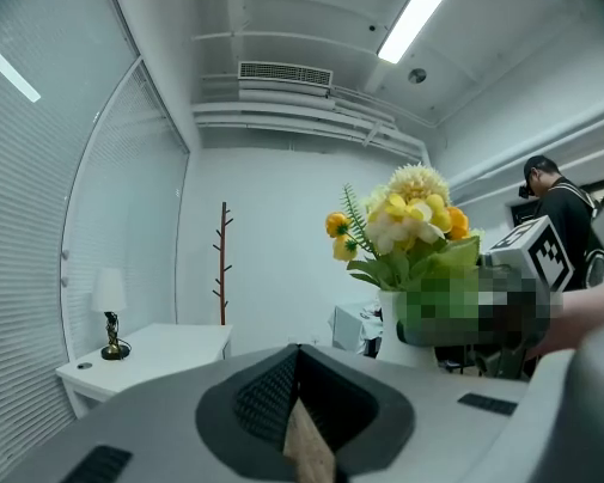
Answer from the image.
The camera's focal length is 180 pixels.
Range to the bare coat stand at (223, 268)? A rough figure will do. Tell me briefly.

It's 1.2 metres away.

Please compute the straight-line distance between the bare coat stand at (223, 268) and pixel (280, 150). A rough figure will do. Tell me briefly.

~1.2 metres

How far is pixel (229, 279) from me, looking through this camera? A rough figure will do. Tell me briefly.

Roughly 1.4 metres from the viewpoint.

Estimate how far pixel (310, 102) lies from pixel (263, 401) in the physical scene. A rough figure will do. Tell me briefly.

That's roughly 1.6 metres.

what is distance of pixel (221, 118) to the camera
A rough figure will do. Tell me briefly.

Around 1.2 metres.

